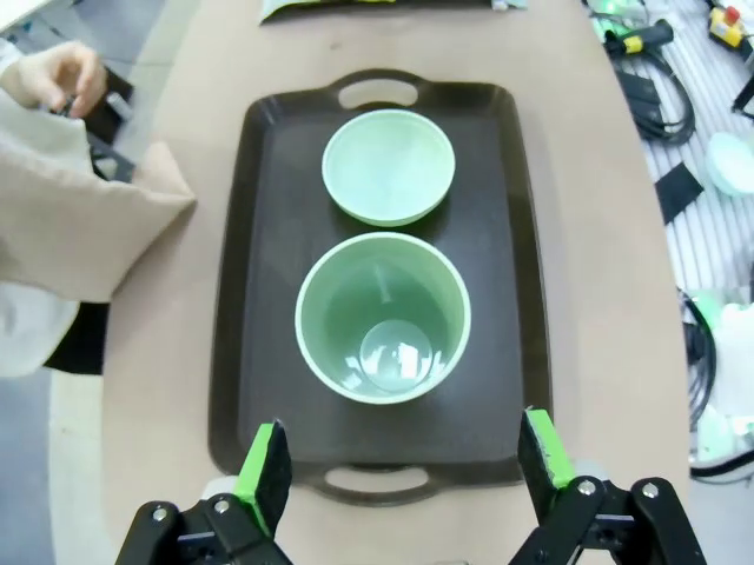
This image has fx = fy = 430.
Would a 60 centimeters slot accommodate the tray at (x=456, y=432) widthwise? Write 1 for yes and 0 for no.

1

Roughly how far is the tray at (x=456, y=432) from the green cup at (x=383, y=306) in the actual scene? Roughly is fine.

From the tray at (x=456, y=432) to the green cup at (x=383, y=306) it is 12 centimeters.

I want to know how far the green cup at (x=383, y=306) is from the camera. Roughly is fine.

The green cup at (x=383, y=306) lies at roughly 33 centimeters from the camera.

